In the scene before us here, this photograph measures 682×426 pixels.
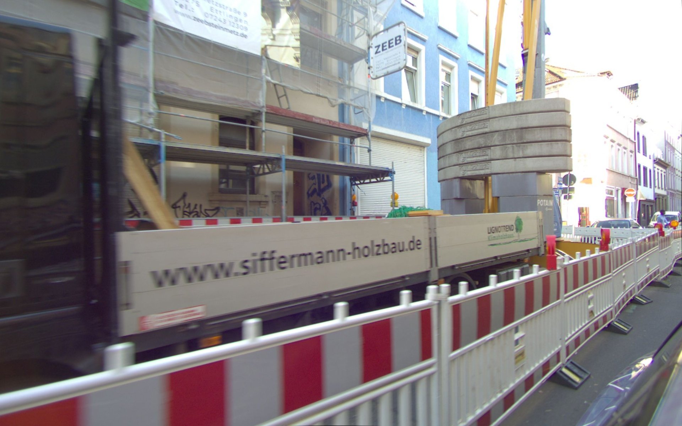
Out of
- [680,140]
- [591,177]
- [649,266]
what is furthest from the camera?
[680,140]

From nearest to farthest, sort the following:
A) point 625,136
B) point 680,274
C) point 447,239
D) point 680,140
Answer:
point 447,239 < point 680,274 < point 625,136 < point 680,140

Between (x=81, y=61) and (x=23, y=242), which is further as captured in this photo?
(x=81, y=61)

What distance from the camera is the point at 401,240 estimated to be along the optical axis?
322cm

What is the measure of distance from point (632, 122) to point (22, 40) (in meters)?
44.6

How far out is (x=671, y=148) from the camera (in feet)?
165

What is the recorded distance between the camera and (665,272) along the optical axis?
25.0 feet

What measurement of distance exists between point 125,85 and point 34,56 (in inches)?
17.8

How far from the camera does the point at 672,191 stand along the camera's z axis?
4918 centimetres

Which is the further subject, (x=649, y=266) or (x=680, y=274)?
(x=680, y=274)

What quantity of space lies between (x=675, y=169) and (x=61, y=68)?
71939mm

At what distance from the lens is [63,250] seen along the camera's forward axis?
5.80 feet

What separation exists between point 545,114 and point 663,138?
198ft

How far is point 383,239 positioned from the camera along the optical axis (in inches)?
122

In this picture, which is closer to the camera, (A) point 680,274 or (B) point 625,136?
(A) point 680,274

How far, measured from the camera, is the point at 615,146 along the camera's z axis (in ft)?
99.0

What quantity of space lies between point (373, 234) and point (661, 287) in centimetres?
766

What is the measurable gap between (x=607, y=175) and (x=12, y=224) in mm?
34366

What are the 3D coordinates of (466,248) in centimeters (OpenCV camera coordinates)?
(145, 42, 393)

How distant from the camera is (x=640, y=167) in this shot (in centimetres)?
3599

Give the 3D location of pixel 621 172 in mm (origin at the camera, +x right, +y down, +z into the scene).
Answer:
(24836, -3034, 30702)

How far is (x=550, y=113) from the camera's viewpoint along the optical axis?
23.2 feet

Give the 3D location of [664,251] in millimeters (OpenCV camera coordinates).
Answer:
(7198, 894, 7736)
